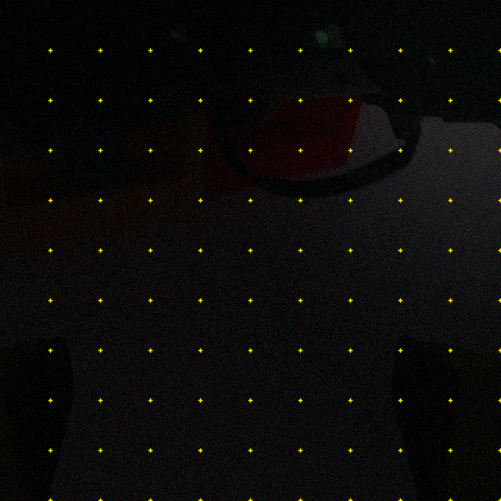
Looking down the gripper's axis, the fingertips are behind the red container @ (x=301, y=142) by 26.9cm.
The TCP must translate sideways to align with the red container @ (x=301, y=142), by 4.6cm right.
